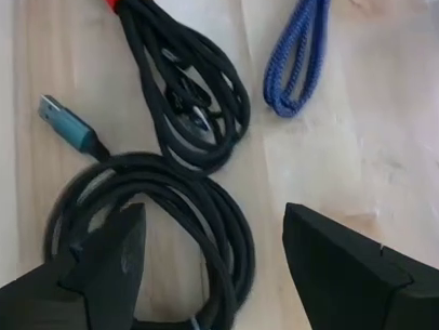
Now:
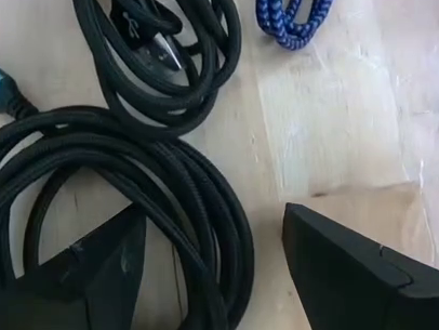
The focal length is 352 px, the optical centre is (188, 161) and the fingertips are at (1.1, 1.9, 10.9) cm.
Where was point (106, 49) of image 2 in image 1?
[161, 115]
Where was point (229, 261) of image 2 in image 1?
[239, 262]
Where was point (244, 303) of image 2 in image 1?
[247, 289]
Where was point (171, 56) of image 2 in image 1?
[203, 121]
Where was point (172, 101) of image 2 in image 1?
[205, 153]
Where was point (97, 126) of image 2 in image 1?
[153, 167]
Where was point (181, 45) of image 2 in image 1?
[210, 112]
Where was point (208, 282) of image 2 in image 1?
[223, 274]
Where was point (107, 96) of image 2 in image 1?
[161, 147]
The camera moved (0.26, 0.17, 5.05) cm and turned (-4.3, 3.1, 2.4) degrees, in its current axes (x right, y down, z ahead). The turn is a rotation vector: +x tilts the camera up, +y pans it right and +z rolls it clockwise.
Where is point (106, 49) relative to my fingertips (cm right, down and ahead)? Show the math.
Match in image 1: (161, 115)
Lens distortion: small
Without the rotation = (161, 115) rotated by (4.3, -3.1, -2.4) degrees = (139, 89)
Shift in y = 89 - 49 = 40 px
Pixels from centre = 89 - 161 = -72 px
Depth = (focal length * move down - pixels from centre * move ahead) / shift = (352 * 0.17 - (-72) * 5.05) / 40 = (59.84 - (-363.6)) / 40 = 423.44 / 40 = 10.6 cm
Right of the camera = (x - centre x) * depth / focal length = (106 - 188) * 10.6 / 352 = -2.5 cm
Down from the camera = (y - centre y) * depth / focal length = (49 - 161) * 10.6 / 352 = -3.4 cm
From the fingertips = (right, down, depth) - fingertips = (-2.5, -3.4, 10.6) - (1.1, 1.9, 10.9) = (-3.6, -5.3, -0.3) cm
Between the fingers? no
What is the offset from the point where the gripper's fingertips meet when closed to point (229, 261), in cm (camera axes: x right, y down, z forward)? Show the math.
Match in image 1: (239, 262)
Lens distortion: small
Without the rotation = (239, 262) rotated by (4.3, -3.1, -2.4) degrees = (222, 232)
Shift in y = 232 - 261 = -29 px
Pixels from centre = 232 - 161 = 71 px
Depth = (focal length * move down - pixels from centre * move ahead) / shift = (352 * 0.17 - 71 * 5.05) / (-29) = (59.84 - 358.55) / (-29) = -298.71 / (-29) = 10.3 cm
Right of the camera = (x - centre x) * depth / focal length = (229 - 188) * 10.3 / 352 = 1.2 cm
Down from the camera = (y - centre y) * depth / focal length = (261 - 161) * 10.3 / 352 = 2.9 cm
From the fingertips = (right, down, depth) - fingertips = (1.2, 2.9, 10.3) - (1.1, 1.9, 10.9) = (0.1, 1.0, -0.6) cm
Between the fingers? yes
